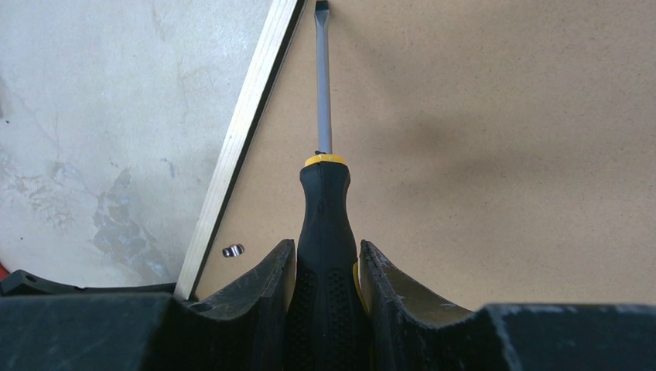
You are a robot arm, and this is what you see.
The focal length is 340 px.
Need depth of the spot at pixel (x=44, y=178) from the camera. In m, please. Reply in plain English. In camera coordinates, the spot at pixel (x=44, y=178) has a depth of 0.353 m.
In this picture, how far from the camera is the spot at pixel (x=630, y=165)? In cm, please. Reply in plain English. The spot at pixel (x=630, y=165) appears at a camera distance of 14.9 cm.
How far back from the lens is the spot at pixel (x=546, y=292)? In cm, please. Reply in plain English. Relative to the camera, the spot at pixel (x=546, y=292) sits at a depth of 17.8 cm.
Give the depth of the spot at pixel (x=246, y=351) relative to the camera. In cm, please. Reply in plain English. Seen from the camera, the spot at pixel (x=246, y=351) lies at a depth of 6.0 cm.
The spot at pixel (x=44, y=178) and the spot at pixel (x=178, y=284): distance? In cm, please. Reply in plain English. The segment joining the spot at pixel (x=44, y=178) and the spot at pixel (x=178, y=284) has a length of 19.9 cm.
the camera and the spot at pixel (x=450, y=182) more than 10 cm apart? yes
